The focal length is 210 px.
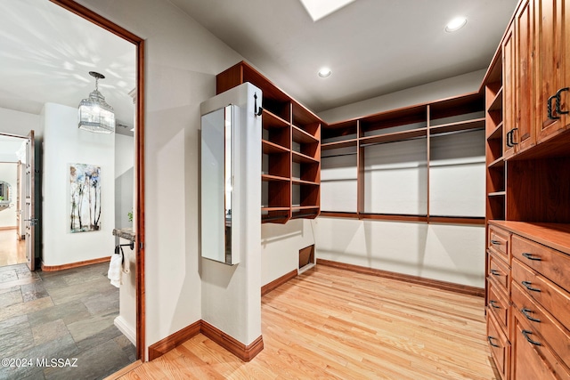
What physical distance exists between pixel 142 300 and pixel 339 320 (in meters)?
1.82

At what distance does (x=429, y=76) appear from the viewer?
9.57 ft

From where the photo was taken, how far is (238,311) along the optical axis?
1.71 metres

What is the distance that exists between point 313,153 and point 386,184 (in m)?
1.27

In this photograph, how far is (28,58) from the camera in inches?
95.0

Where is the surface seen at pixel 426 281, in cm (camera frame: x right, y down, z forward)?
(200, 130, 300)

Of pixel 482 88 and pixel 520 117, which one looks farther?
pixel 482 88

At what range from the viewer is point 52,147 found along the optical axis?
3.68m

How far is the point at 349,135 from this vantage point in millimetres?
3744

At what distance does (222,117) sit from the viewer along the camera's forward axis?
1713mm

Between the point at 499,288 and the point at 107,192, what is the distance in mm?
5868

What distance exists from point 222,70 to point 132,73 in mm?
1464

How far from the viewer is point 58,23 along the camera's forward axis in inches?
77.0

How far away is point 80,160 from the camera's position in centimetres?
398

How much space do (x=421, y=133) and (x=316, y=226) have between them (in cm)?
221

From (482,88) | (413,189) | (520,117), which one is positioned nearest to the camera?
(520,117)

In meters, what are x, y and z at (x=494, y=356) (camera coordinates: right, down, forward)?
(1.47, 1.17, 1.48)

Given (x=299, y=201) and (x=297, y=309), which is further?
(x=299, y=201)

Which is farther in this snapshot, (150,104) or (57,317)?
(57,317)

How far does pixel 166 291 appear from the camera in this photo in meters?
1.75

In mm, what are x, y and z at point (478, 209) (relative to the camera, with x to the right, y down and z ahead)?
(2532, 256, 2764)

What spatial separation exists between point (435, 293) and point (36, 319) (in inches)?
181

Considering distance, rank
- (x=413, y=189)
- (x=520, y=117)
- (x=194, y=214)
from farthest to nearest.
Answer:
(x=413, y=189) > (x=194, y=214) > (x=520, y=117)
